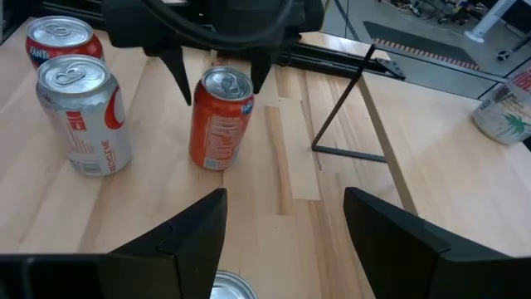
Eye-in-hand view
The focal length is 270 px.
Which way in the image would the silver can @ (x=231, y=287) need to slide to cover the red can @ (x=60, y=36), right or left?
Left
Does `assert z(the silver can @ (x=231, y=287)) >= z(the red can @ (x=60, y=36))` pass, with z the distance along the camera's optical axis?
No
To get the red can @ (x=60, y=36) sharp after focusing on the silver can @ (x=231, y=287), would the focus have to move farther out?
Yes
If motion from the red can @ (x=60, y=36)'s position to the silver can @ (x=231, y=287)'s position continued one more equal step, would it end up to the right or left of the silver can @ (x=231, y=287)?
Right
